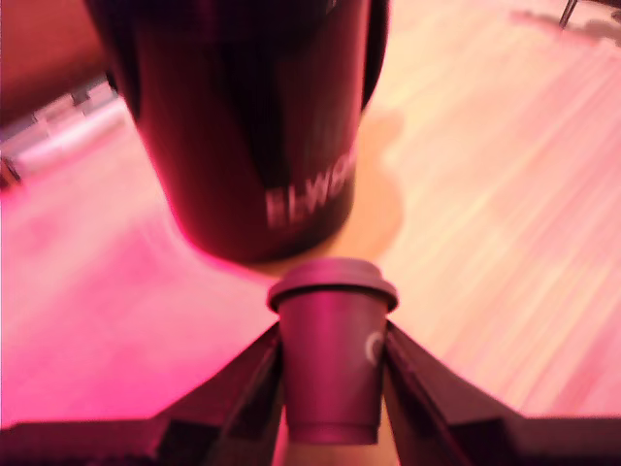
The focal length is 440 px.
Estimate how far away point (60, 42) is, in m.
0.334
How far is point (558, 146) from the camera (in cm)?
21.1
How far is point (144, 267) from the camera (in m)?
0.176
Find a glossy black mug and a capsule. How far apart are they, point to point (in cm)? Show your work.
Glossy black mug: pixel (247, 126), depth ≈ 12.2 cm
Capsule: pixel (333, 359), depth ≈ 9.8 cm
Gap across the image ≈ 6.3 cm
Depth gap = 12.2 - 9.8 = 2.4 cm
Distance = √(gap across the image² + depth gap²) = √(6.3² + 2.4²) = 6.7 cm
